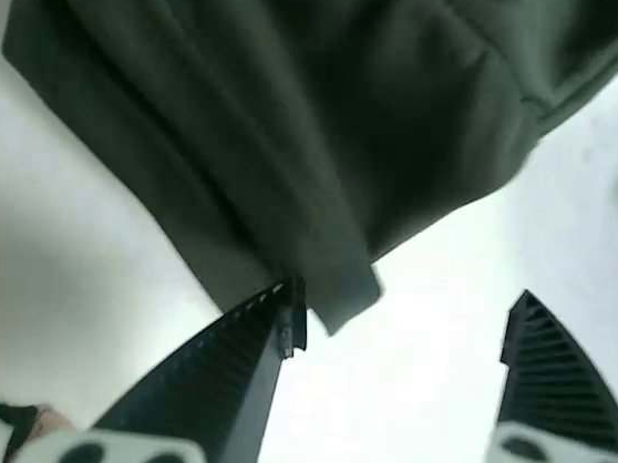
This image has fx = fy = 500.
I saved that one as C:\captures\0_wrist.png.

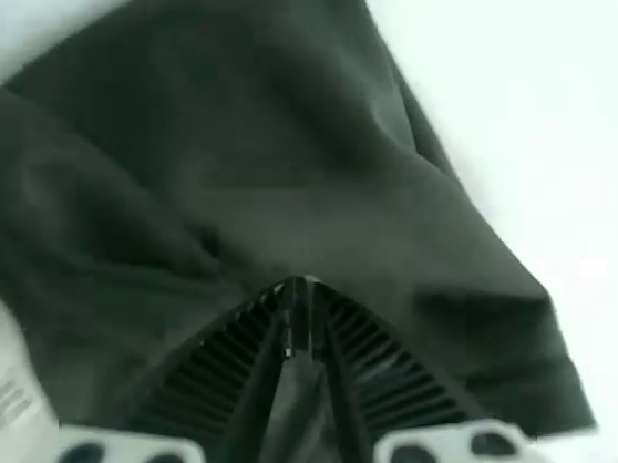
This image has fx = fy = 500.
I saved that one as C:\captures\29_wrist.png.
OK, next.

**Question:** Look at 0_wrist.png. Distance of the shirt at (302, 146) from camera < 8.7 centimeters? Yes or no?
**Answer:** no

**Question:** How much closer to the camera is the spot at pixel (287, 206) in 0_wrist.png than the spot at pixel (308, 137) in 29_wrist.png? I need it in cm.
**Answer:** 2.3 centimeters

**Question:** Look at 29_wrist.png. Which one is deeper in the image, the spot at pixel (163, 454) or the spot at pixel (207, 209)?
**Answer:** the spot at pixel (207, 209)

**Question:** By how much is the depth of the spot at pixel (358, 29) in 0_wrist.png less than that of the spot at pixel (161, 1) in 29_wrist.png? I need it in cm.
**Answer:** 2.2 centimeters

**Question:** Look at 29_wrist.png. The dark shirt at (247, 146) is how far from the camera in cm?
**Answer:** 16.7 centimeters

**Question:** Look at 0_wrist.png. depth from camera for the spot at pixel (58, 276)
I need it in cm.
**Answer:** 14.5 centimeters

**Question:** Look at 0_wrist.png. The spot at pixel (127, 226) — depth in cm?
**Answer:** 14.4 centimeters

